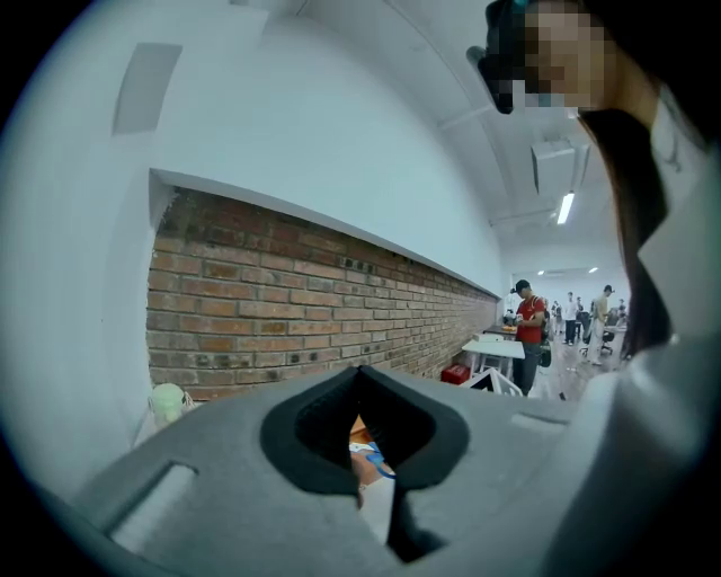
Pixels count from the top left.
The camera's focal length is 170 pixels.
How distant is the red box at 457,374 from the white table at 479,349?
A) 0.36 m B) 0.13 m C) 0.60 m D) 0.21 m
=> A)
